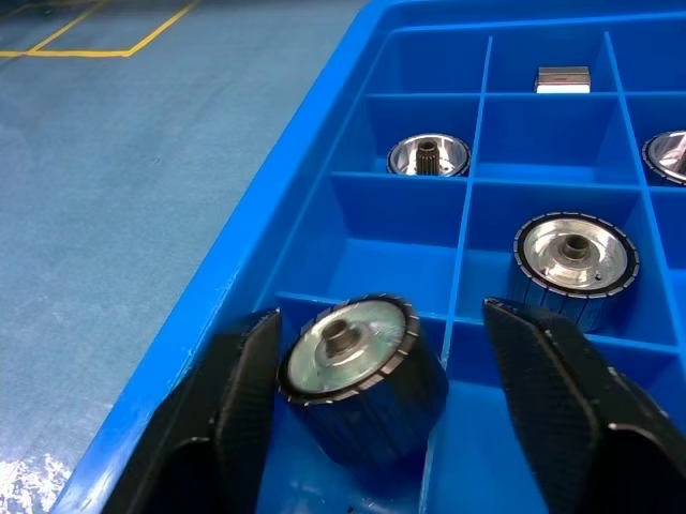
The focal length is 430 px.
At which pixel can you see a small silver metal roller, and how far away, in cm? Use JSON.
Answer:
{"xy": [362, 376], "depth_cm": 9.3}

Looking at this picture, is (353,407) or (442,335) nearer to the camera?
(353,407)

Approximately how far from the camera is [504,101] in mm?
177

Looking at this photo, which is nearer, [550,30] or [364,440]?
[364,440]

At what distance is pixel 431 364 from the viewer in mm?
101

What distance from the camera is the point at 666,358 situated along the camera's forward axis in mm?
98

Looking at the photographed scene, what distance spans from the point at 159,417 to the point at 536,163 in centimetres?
18.9

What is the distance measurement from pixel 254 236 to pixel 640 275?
11.6 cm

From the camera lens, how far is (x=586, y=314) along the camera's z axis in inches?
5.06

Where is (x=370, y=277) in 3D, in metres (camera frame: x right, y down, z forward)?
(0.012, 0.006, 0.174)

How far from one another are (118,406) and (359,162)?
138mm

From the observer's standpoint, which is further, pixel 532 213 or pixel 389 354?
pixel 532 213

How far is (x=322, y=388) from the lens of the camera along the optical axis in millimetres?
98

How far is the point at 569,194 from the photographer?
0.144 metres

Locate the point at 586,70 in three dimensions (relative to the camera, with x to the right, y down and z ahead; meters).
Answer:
(0.111, -0.088, 0.185)

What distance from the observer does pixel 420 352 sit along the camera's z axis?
9.8 cm

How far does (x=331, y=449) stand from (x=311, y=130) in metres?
0.104

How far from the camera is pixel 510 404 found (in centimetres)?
9.3
